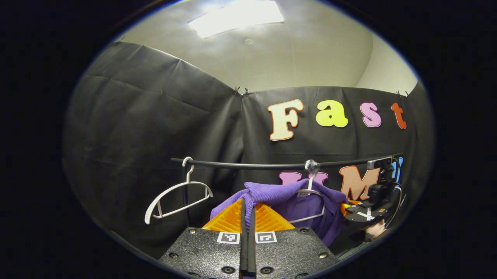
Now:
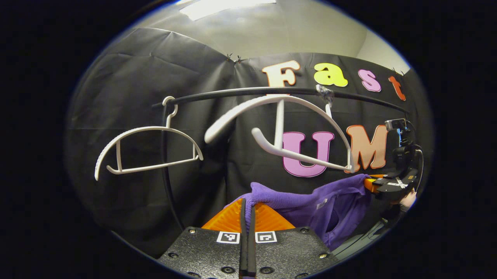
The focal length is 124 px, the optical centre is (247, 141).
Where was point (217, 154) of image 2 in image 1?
[223, 187]
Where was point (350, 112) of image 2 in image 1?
[346, 153]
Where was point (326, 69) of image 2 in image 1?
[328, 107]
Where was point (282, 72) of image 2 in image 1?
[286, 112]
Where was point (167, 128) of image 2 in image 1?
[188, 182]
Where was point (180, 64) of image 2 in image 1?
[191, 103]
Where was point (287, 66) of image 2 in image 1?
[291, 105]
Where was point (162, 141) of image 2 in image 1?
[184, 191]
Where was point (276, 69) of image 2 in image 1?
[281, 109]
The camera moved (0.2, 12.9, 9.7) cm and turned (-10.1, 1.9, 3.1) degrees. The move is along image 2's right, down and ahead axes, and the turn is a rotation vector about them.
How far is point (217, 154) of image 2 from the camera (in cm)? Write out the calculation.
Match in image 1: (223, 187)
Lens distortion: too large to triangulate
Estimated depth ≈ 69.7 cm
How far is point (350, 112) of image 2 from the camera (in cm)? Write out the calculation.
Match in image 1: (346, 153)
Lens distortion: too large to triangulate
Estimated depth ≈ 48.9 cm
